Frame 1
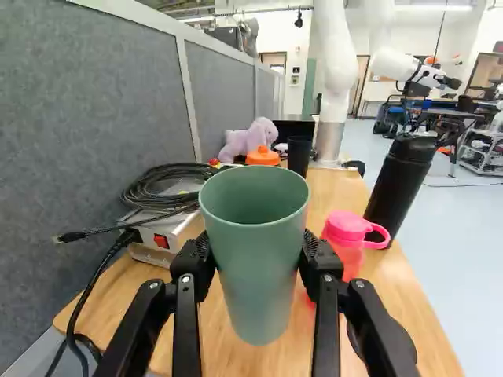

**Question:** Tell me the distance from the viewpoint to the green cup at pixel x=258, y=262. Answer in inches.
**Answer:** 4.3

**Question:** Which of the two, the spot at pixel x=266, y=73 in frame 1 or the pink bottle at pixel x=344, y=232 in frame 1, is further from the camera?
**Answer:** spot at pixel x=266, y=73 in frame 1

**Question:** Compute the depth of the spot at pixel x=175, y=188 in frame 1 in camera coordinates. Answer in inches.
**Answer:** 17.4

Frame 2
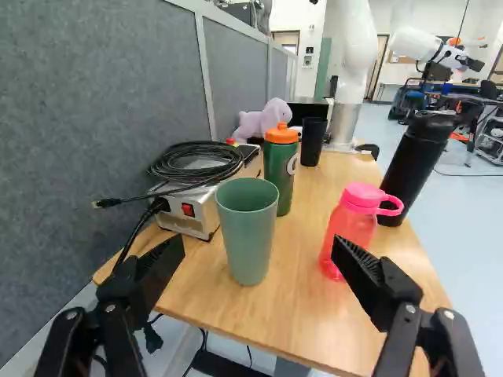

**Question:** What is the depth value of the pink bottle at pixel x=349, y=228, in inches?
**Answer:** 10.5

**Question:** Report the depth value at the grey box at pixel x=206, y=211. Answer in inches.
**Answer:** 14.3

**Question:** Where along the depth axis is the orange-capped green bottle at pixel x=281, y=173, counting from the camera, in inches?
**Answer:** 15.8

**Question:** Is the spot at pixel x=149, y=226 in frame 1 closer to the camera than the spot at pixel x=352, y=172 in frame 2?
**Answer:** yes

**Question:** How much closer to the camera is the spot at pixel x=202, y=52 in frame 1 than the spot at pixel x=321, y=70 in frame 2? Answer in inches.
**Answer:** 178.1

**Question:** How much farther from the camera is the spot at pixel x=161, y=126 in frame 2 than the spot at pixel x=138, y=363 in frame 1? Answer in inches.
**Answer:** 15.8

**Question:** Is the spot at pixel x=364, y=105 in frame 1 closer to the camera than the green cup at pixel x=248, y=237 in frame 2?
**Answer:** no

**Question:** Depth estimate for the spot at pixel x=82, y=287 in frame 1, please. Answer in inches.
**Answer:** 14.6

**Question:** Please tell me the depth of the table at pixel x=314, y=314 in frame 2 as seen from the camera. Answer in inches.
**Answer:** 11.0

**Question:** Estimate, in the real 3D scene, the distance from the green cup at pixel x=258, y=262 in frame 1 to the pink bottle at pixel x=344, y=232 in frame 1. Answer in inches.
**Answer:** 6.2

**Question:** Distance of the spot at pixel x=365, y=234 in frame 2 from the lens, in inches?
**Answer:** 10.5

